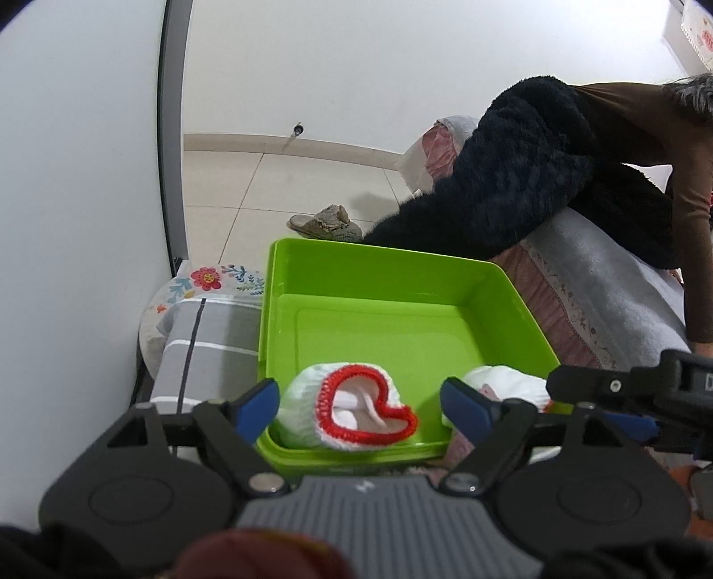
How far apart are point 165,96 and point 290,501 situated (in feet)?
1.84

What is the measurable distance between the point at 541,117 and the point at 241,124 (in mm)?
1339

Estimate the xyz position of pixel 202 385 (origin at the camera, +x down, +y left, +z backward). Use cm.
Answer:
(4.9, 12.8, -23.7)

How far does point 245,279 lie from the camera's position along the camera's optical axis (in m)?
0.52

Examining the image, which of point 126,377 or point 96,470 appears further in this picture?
point 126,377

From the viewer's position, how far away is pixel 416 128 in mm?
1373

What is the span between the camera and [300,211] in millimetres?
1070

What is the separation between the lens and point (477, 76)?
115.5 cm

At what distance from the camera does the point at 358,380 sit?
0.18 meters

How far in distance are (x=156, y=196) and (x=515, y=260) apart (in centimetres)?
64.3

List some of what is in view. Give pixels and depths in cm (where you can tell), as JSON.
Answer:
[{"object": "bed", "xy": [602, 285], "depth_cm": 38.9}, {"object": "green plastic bin", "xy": [401, 276], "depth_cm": 34.0}, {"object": "floral stool", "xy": [205, 285]}, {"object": "black fleece garment", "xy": [535, 178], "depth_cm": 41.8}, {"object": "slipper", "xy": [325, 223], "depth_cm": 95.7}]

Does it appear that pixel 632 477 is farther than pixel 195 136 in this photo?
No

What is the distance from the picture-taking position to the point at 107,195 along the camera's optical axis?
0.924 feet

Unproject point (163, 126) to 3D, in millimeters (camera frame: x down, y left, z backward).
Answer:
(-308, 316, -382)

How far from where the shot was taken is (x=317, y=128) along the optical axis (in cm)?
133.2

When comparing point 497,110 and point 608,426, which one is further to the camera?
point 497,110

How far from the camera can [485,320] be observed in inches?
13.96

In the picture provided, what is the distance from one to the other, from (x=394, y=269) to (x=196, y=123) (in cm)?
146.0
